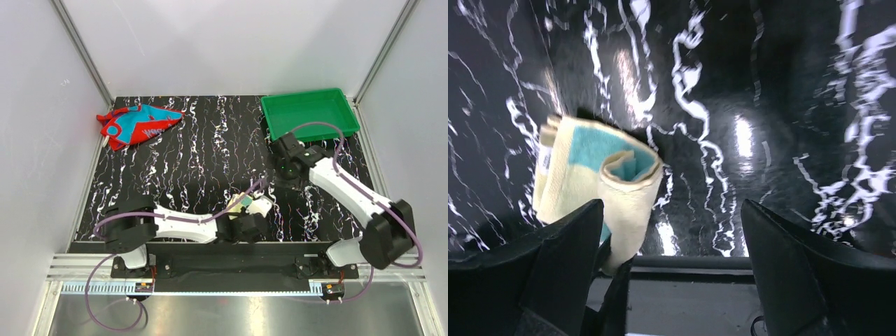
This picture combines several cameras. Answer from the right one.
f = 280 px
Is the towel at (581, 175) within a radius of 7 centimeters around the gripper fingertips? nope
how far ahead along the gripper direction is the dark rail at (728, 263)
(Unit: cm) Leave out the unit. 4.1
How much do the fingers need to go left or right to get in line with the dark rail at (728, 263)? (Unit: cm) 6.4 right
